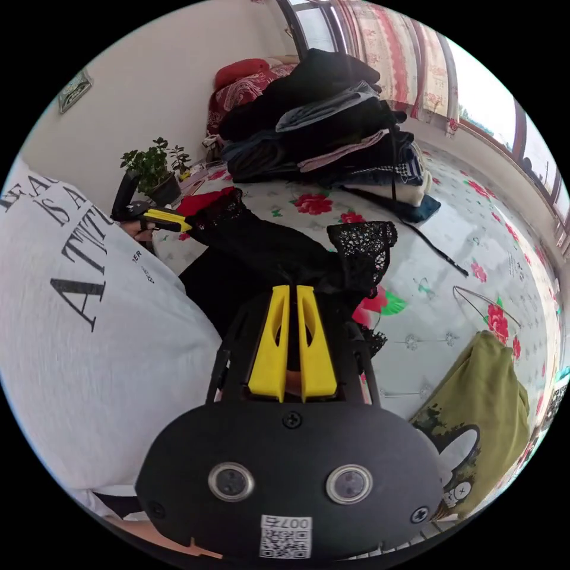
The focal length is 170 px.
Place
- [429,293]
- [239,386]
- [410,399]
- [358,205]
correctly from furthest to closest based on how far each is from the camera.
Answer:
[358,205]
[429,293]
[410,399]
[239,386]

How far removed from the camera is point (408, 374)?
25.5 centimetres

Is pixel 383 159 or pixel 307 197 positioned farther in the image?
pixel 307 197

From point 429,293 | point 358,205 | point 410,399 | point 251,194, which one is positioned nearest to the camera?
point 410,399

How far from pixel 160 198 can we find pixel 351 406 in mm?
1120

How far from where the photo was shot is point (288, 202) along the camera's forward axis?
22.34 inches

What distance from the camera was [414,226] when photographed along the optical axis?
416 millimetres

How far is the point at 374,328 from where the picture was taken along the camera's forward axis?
1.030ft

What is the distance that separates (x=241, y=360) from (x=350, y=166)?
1.875 ft

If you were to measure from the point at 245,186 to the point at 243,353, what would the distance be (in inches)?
32.47

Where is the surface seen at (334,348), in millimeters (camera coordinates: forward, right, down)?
(72, 23, 27)

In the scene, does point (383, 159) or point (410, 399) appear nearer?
point (410, 399)

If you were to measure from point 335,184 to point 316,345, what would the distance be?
0.64m

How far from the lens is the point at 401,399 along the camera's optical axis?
0.24 metres

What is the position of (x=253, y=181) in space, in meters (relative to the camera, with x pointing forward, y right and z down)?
(0.693, -0.146, -0.522)

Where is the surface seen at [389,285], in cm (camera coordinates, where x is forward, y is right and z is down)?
(35.0, 24.8, -1.2)

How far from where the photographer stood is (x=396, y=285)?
34.6 cm

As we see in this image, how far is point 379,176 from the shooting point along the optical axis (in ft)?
1.30

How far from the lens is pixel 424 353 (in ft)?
0.87

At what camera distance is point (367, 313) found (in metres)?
0.33

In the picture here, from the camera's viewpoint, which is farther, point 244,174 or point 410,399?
point 244,174

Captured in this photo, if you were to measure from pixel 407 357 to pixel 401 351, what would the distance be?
0.02m

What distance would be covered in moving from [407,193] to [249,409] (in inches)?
24.71
